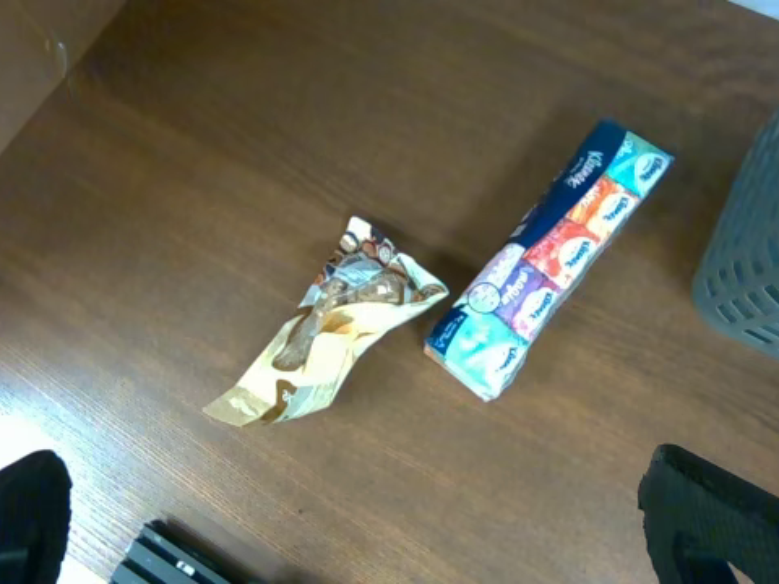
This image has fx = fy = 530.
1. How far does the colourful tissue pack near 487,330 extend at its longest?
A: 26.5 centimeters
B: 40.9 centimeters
A
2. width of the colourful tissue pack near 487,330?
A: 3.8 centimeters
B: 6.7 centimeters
B
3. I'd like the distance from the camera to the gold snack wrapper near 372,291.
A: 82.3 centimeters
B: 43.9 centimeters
B
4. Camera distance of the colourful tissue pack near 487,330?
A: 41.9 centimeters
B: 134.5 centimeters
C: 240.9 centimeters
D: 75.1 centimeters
A
